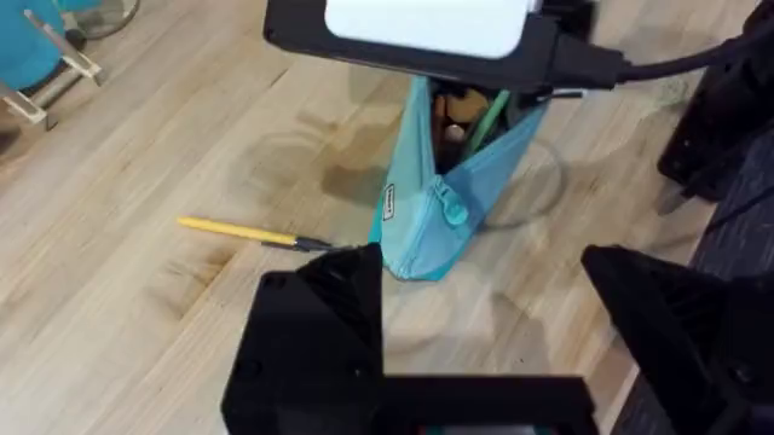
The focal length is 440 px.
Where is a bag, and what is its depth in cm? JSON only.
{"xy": [433, 206], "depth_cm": 32.9}
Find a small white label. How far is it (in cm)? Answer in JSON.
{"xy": [388, 209], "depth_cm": 38.5}
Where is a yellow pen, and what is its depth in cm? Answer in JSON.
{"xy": [275, 239], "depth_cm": 40.6}
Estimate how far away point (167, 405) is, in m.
0.37
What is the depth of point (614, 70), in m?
0.17
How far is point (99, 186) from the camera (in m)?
0.43
